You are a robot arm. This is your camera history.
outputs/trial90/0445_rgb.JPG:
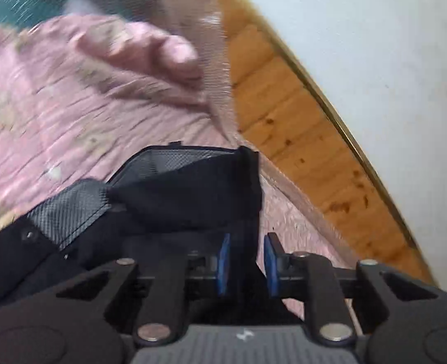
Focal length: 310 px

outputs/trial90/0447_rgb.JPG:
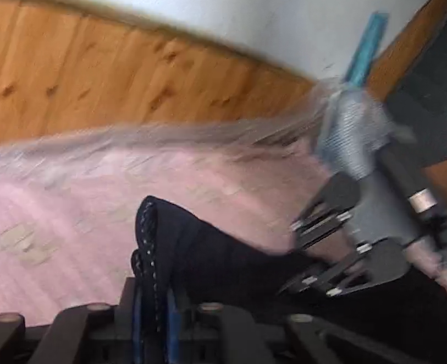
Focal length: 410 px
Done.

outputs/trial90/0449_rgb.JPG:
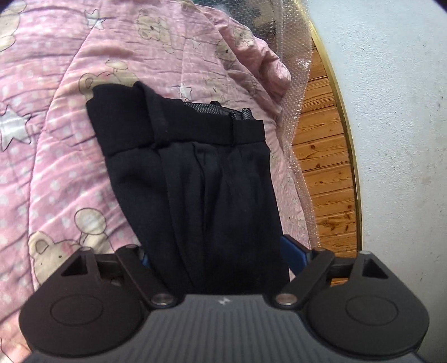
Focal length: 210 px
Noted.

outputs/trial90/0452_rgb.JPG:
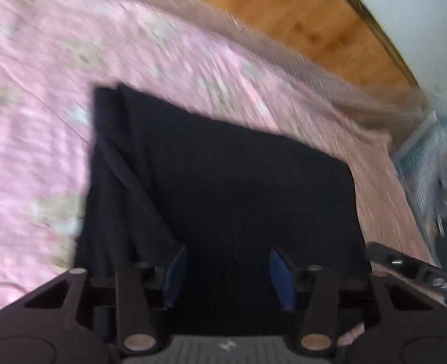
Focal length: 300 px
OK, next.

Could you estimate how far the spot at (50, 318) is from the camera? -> 0.06m.
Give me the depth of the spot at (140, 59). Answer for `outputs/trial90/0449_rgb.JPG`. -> 0.15m.
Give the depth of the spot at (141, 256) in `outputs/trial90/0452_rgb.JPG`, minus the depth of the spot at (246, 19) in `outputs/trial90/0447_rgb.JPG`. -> -0.58m.
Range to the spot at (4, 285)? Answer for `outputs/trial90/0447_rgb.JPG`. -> 0.31m.
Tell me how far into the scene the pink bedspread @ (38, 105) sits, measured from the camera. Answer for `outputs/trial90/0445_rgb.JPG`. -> 0.29m.
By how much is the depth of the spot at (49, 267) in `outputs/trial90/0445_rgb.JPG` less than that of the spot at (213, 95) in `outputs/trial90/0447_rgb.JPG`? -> 0.63m.
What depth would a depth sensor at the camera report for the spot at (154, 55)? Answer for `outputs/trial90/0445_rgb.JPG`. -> 0.49m.
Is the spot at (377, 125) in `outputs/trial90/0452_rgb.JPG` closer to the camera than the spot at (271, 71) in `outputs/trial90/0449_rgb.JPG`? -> No.
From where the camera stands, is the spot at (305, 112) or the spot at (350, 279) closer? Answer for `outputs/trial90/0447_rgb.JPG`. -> The spot at (350, 279).
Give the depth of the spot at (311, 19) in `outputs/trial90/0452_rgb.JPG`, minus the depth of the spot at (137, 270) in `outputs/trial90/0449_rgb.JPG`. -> 0.39m.
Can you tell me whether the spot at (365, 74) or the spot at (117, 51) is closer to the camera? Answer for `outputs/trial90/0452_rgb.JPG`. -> The spot at (117, 51).
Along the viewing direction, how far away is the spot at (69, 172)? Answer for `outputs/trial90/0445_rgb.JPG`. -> 0.29m.
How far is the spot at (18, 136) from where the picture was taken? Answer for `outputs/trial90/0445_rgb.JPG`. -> 0.25m.
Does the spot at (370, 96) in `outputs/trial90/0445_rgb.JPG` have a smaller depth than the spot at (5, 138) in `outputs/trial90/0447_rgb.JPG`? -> No.
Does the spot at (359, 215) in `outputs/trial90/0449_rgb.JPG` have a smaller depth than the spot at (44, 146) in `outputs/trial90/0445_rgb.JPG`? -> No.
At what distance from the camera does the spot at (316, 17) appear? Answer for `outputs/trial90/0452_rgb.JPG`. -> 0.46m.
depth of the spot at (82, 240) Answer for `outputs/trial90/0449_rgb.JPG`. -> 0.09m.
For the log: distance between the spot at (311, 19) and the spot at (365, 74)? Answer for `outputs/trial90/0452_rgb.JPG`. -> 0.24m.
